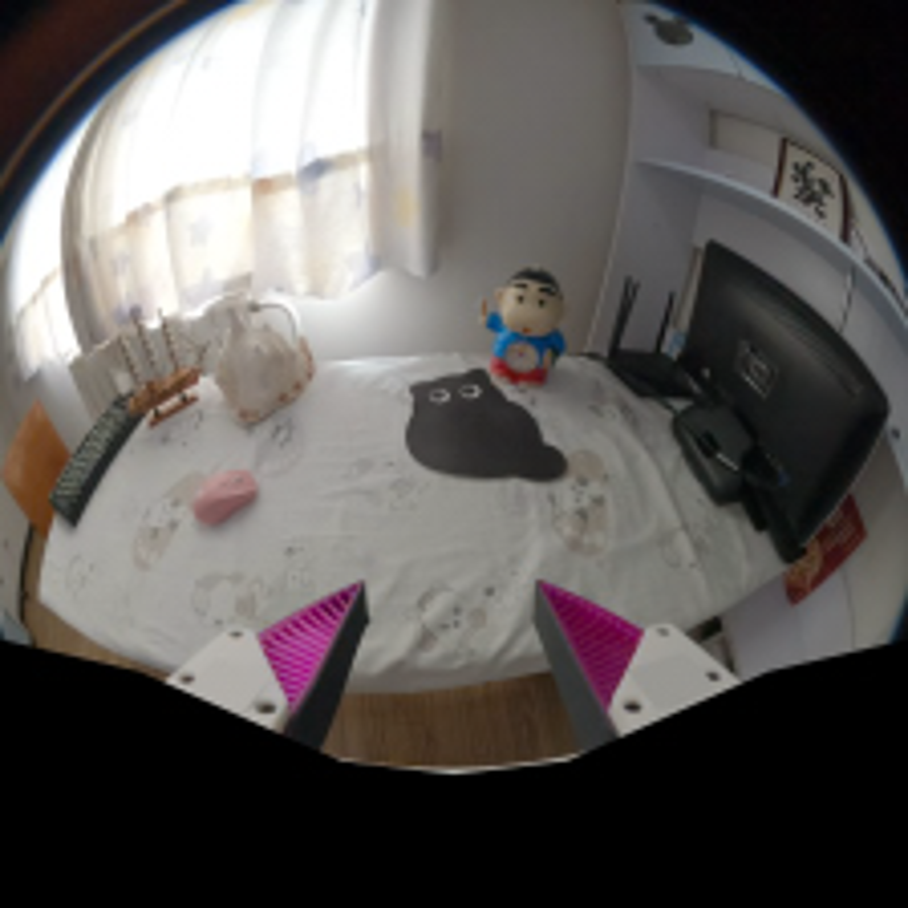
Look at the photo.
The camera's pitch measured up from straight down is 43 deg.
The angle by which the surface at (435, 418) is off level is 1 deg.
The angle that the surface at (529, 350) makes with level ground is 86 deg.
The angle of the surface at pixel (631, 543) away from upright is 90 deg.
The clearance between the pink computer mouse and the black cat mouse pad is 22cm.
